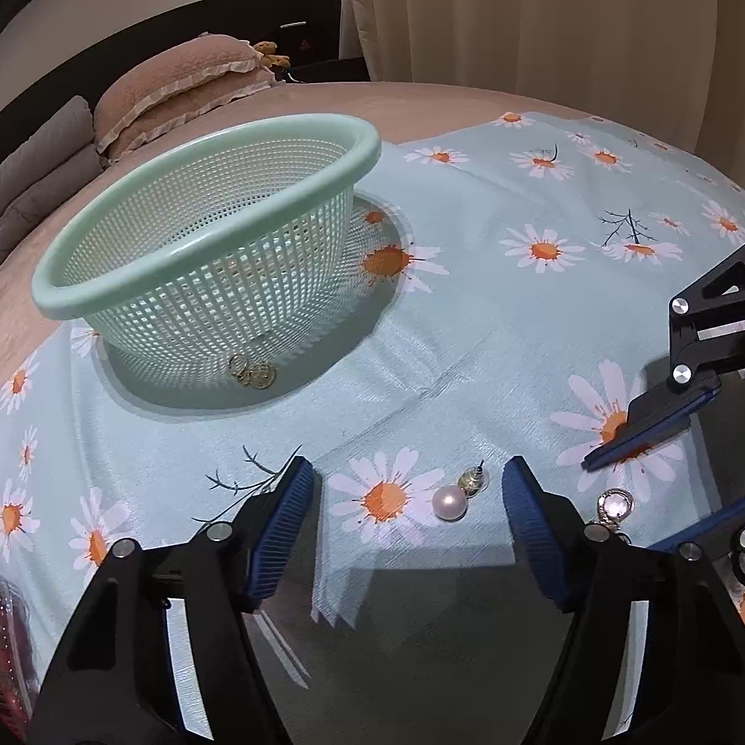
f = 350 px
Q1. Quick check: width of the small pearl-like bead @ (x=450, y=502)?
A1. About 12 millimeters across.

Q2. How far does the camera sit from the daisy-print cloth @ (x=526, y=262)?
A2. Approximately 194 millimeters.

